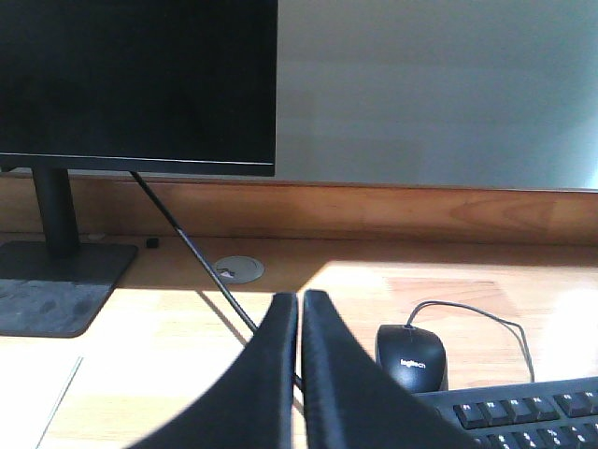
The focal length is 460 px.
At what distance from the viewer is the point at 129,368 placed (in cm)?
40.4

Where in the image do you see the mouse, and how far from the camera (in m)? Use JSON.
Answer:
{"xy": [411, 354], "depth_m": 0.363}

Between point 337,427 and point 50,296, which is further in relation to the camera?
point 50,296

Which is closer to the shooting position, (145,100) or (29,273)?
(145,100)

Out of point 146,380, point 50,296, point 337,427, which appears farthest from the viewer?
point 50,296

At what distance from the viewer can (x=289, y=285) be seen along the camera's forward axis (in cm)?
54.9

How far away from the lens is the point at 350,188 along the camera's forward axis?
641 mm

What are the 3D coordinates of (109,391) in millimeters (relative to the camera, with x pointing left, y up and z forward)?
(152, -146, 376)

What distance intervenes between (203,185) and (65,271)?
196 mm

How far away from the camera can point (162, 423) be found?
348 millimetres

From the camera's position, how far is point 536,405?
0.33m

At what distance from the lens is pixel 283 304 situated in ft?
0.36

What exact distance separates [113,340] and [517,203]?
54.5cm

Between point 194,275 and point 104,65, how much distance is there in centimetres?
25.9

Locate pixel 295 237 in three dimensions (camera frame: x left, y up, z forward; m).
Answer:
(0.004, -0.038, 0.667)

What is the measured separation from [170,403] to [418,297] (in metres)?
0.29

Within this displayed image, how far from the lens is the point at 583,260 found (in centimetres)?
63.3

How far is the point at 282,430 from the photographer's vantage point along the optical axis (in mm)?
62
